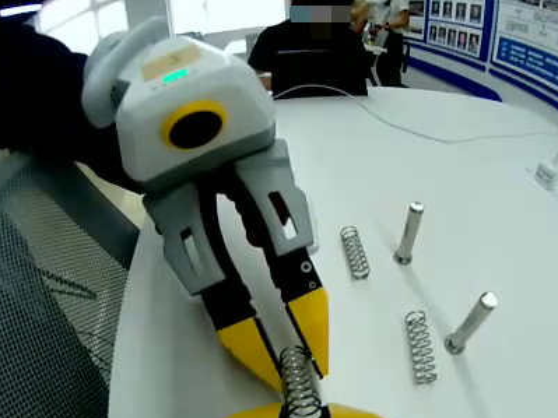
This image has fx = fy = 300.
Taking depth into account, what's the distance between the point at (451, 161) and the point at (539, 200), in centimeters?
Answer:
approx 15.2 cm
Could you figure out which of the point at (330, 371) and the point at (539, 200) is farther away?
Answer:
The point at (539, 200) lies farther out.
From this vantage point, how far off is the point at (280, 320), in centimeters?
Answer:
The depth is 20.2 cm.
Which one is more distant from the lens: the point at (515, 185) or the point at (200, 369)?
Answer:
Probably the point at (515, 185).
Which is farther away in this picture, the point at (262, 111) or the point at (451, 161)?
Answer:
The point at (451, 161).
